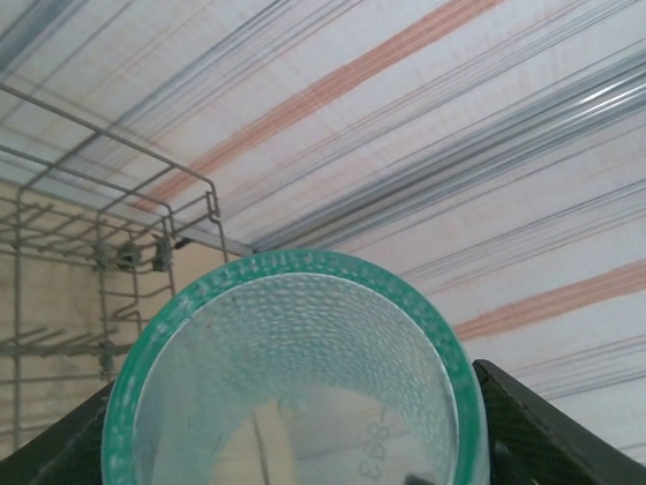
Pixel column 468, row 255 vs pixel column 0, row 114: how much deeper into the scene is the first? 29.5 centimetres, approximately.
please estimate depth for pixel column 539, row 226 68.7 centimetres or so.
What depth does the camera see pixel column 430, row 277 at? It's roughly 74.4 centimetres from the lens.
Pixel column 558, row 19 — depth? Its depth is about 52.2 centimetres.
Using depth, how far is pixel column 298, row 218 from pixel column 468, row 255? The distance is about 30.0 centimetres.
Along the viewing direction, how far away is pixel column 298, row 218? Estimated at 82.2 centimetres.
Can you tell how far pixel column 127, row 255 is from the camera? About 52.5 centimetres from the camera.
